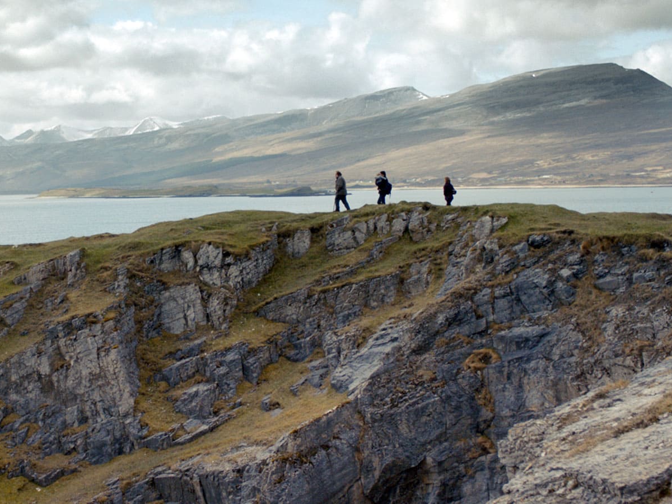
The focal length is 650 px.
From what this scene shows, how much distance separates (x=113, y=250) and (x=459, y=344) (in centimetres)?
2321

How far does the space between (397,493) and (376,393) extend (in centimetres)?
462

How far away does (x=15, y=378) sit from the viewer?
34.8 m

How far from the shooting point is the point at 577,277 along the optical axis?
32.5 m

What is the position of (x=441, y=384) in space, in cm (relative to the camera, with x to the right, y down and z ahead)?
(502, 634, 3138)

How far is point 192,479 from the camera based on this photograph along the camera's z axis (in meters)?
29.4

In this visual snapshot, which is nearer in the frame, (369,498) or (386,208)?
(369,498)

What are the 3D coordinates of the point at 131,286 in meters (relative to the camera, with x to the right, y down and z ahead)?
(-12.37, 2.09, 39.48)

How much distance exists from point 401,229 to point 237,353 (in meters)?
13.2

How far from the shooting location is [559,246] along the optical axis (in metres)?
34.2

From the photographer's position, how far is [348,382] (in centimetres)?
3198

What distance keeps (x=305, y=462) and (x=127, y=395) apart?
38.2 feet

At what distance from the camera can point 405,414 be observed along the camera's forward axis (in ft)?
100

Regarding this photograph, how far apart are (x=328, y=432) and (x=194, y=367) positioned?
10234 millimetres

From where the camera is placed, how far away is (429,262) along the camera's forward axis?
38381mm

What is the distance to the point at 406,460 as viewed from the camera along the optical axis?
30.2 m

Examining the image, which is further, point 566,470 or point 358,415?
point 358,415

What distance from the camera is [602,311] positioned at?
30.7m

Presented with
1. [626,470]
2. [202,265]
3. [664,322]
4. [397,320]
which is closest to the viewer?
[626,470]

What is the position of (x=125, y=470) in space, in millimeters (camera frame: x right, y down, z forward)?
(-10063, 10409, 31098)

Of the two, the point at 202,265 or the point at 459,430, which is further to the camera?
the point at 202,265

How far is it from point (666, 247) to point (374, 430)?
16.5 metres

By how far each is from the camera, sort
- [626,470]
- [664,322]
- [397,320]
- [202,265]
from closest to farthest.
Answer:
[626,470] → [664,322] → [397,320] → [202,265]
